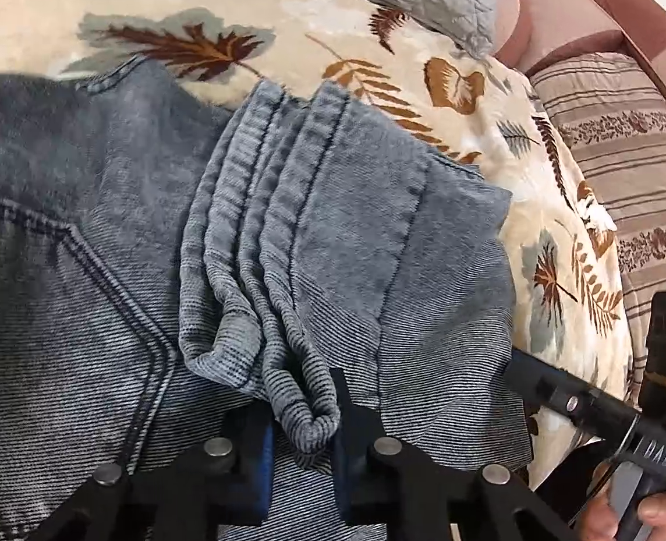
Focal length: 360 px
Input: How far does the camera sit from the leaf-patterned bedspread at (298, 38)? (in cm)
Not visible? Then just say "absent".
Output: 26.6 centimeters
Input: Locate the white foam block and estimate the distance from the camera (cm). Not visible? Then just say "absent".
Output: absent
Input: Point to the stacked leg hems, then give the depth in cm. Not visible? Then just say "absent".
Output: (274, 248), 12.6 centimeters
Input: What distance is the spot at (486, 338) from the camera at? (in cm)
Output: 17.1 centimeters
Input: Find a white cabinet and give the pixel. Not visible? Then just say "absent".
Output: absent
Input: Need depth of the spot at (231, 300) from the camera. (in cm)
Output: 11.1 centimeters
